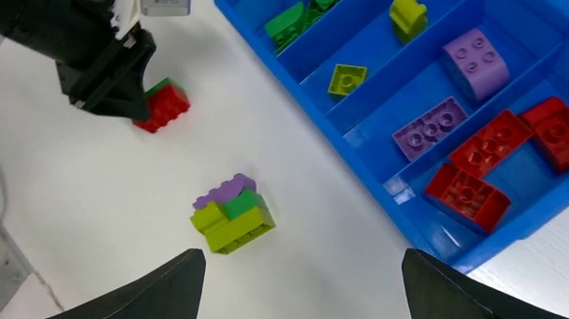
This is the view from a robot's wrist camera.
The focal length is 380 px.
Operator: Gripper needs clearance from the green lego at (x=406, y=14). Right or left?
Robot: Left
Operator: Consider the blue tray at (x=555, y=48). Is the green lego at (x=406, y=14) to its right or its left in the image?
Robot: Left
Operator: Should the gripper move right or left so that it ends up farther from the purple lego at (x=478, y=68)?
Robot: Left
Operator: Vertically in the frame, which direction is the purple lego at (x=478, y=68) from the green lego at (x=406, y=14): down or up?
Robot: Down
